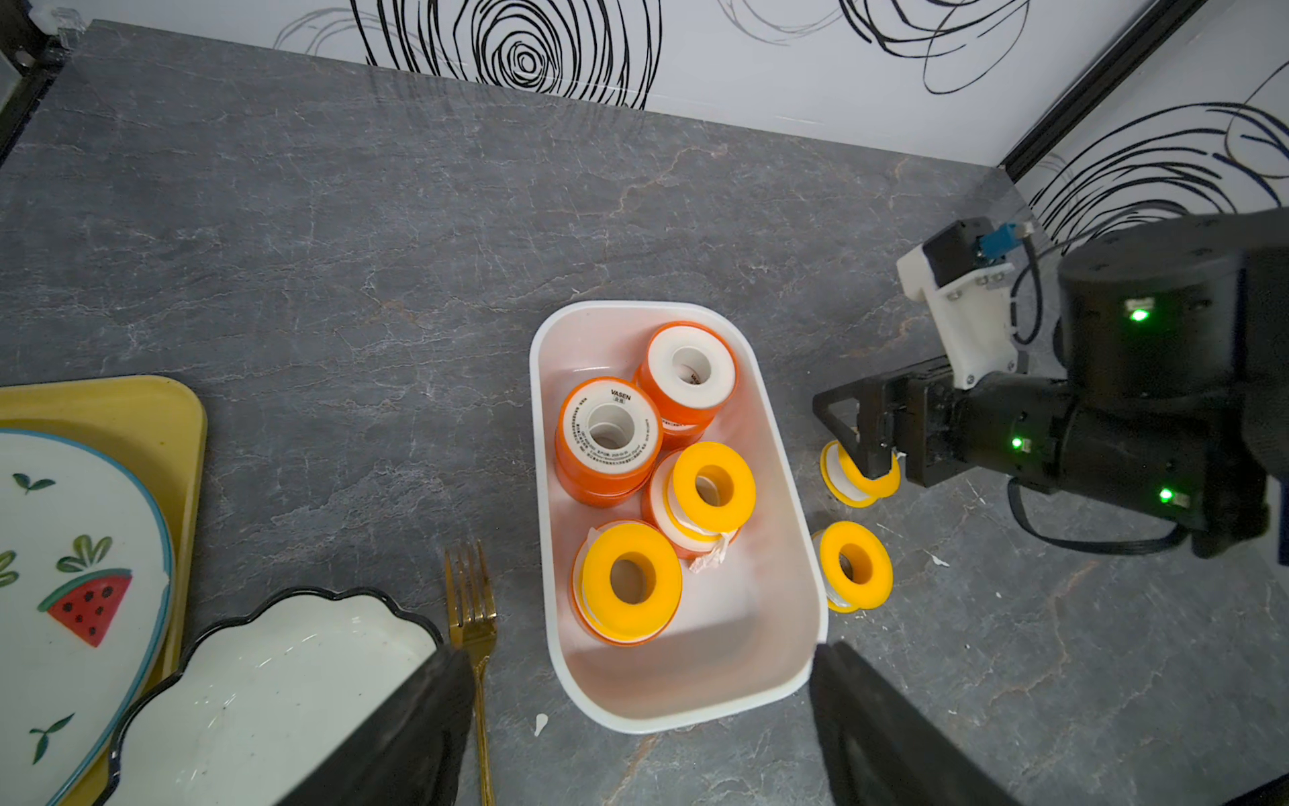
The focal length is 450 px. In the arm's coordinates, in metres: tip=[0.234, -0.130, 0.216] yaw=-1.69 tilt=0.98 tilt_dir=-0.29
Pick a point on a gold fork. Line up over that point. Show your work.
Gold fork: at (470, 614)
Spot straight below the gripper: (564, 664)
Error right in the picture ≈ -0.052 m
Error up in the picture ≈ 0.025 m
Picture right, in the arm's axes = (cos(yaw), sin(yaw)) = (cos(-1.69), sin(-1.69)) = (-0.119, -0.993)
Picture up, in the arm's axes = (-sin(yaw), cos(yaw)) = (0.993, -0.119)
Move = error right × picture right + error up × picture up = -0.052 × (-0.119, -0.993) + 0.025 × (0.993, -0.119) = (0.031, 0.049) m
Goal = tip + move = (0.234, -0.130) + (0.031, 0.049) = (0.265, -0.081) m
Length of the move = √(0.031² + 0.049²) = 0.058 m
Lined up before the move (within 0.02 m)? 0.058 ≥ 0.02, so no
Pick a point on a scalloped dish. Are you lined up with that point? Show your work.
Scalloped dish: at (278, 670)
Spot straight below the gripper: (564, 664)
Error right in the picture ≈ -0.144 m
Error up in the picture ≈ -0.003 m
Picture right, in the arm's axes = (cos(yaw), sin(yaw)) = (cos(-1.69), sin(-1.69)) = (-0.119, -0.993)
Picture up, in the arm's axes = (-sin(yaw), cos(yaw)) = (0.993, -0.119)
Move = error right × picture right + error up × picture up = -0.144 × (-0.119, -0.993) + (-0.003) × (0.993, -0.119) = (0.014, 0.143) m
Goal = tip + move = (0.234, -0.130) + (0.014, 0.143) = (0.248, 0.013) m
Length of the move = √(0.014² + 0.143²) = 0.144 m
Lined up (within 0.02 m)? 0.144 ≥ 0.02, so no
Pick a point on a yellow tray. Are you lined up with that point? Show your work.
Yellow tray: at (139, 420)
Spot straight below the gripper: (564, 664)
Error right in the picture ≈ -0.263 m
Error up in the picture ≈ 0.124 m
Picture right, in the arm's axes = (cos(yaw), sin(yaw)) = (cos(-1.69), sin(-1.69)) = (-0.119, -0.993)
Picture up, in the arm's axes = (-sin(yaw), cos(yaw)) = (0.993, -0.119)
Move = error right × picture right + error up × picture up = -0.263 × (-0.119, -0.993) + 0.124 × (0.993, -0.119) = (0.154, 0.246) m
Goal = tip + move = (0.234, -0.130) + (0.154, 0.246) = (0.388, 0.116) m
Length of the move = √(0.154² + 0.246²) = 0.290 m
Lined up (within 0.02 m)? 0.290 ≥ 0.02, so no
